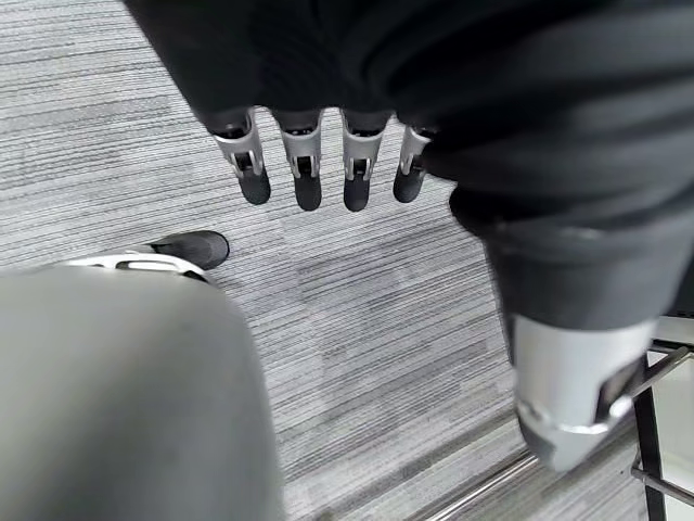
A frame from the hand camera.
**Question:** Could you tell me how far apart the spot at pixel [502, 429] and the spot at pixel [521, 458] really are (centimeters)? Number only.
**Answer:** 22.8

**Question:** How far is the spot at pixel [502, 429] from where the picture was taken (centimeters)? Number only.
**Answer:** 82.1

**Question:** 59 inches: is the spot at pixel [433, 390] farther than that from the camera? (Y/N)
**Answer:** N

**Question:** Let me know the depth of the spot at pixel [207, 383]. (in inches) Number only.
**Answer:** 6.1

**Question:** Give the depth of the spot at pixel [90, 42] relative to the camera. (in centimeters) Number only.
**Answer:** 50.3

